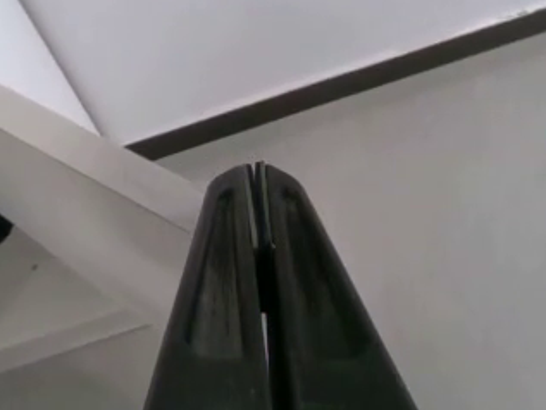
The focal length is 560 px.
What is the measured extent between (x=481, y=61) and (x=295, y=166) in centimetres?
41.0

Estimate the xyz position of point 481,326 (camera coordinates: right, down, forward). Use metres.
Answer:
(0.345, 0.204, 0.980)

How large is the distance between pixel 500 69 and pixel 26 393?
1057mm

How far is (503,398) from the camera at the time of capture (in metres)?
0.94

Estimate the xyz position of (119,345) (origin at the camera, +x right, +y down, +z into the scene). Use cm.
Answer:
(-27.3, 24.9, 97.0)

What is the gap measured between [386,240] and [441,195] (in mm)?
130

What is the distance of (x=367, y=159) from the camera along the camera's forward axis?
1.07 m

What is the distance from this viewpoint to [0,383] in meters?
0.96

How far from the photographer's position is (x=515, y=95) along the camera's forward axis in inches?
43.16

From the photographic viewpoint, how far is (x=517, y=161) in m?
1.06

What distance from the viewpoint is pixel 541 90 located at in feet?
3.60

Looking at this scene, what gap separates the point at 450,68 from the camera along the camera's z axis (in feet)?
3.66

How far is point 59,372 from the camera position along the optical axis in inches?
37.85

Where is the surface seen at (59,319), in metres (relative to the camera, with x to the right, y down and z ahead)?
(-0.332, 0.178, 0.840)

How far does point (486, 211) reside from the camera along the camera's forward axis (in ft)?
3.40

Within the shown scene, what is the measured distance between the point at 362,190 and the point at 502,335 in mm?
336
